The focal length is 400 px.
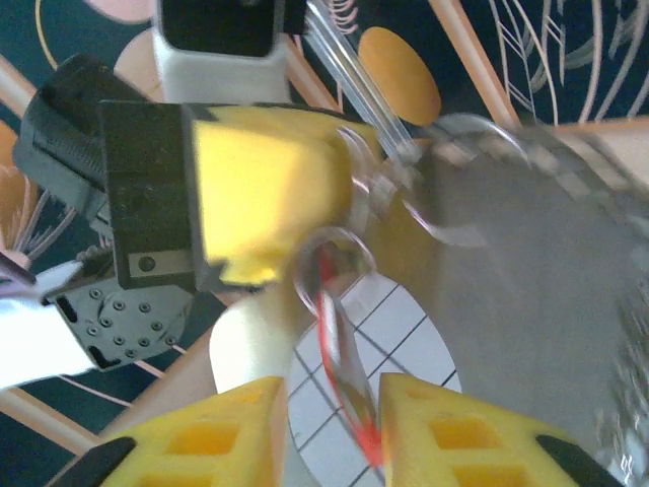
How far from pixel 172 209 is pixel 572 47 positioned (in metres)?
0.426

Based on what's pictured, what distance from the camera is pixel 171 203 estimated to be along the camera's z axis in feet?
0.473

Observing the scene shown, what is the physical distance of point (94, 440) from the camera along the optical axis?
683 mm

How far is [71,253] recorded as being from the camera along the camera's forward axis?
2.003 feet

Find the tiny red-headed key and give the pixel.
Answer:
(328,309)

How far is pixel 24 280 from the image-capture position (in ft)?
0.771

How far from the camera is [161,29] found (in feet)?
0.455

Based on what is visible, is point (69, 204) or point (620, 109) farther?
point (620, 109)

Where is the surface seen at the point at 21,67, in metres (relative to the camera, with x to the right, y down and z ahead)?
(-0.419, -0.250, 0.550)

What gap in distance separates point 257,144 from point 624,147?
48.6 cm

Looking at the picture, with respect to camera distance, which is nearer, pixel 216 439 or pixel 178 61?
pixel 216 439

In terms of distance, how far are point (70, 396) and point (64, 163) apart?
1.994 feet

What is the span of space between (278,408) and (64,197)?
0.193m

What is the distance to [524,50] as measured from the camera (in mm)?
430

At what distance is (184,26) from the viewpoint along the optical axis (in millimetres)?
140

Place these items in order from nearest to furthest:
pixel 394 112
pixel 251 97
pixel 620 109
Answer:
1. pixel 251 97
2. pixel 620 109
3. pixel 394 112

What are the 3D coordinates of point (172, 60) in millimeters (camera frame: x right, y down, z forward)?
(-54, -67, 143)

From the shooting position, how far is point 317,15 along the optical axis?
654 mm
